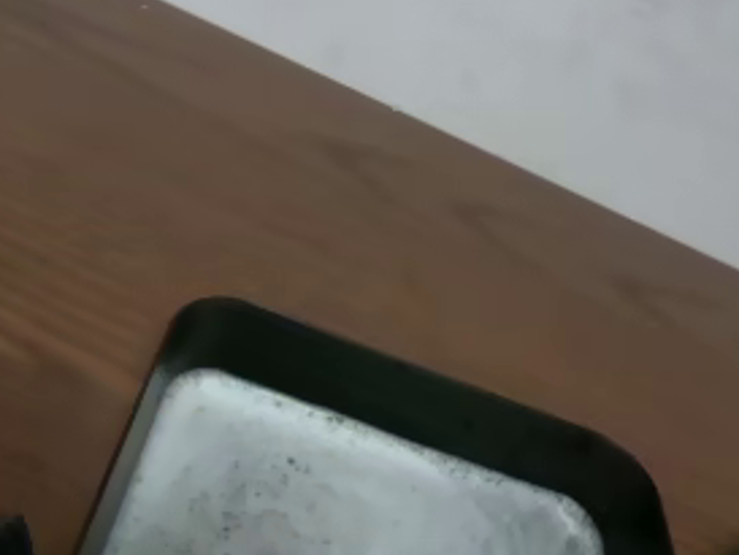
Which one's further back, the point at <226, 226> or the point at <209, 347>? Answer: point at <226, 226>
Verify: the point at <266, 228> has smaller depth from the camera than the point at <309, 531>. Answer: Nope
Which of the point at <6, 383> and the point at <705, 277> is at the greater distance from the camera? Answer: point at <705, 277>
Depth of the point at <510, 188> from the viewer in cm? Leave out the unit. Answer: 57.4
